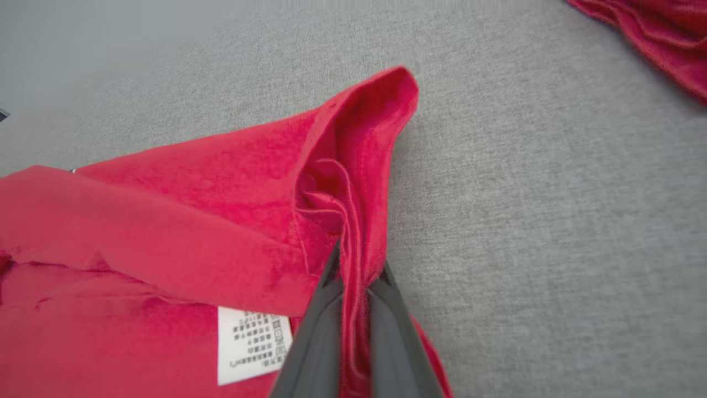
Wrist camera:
The distance from the camera to the point at (279,315) comes out to 97 mm.
The point at (650,193) and the point at (379,128) are 98 mm apart.
In camera coordinates, the point at (399,225) has a depth of 106 mm.
Measured point to point, the point at (438,42) and the point at (279,315) are 156 mm apart.
As the crow flies, the point at (399,225) to the point at (200,98) is 175 mm.
Of the point at (379,128) and the point at (200,98), the lower depth value goes to the point at (379,128).
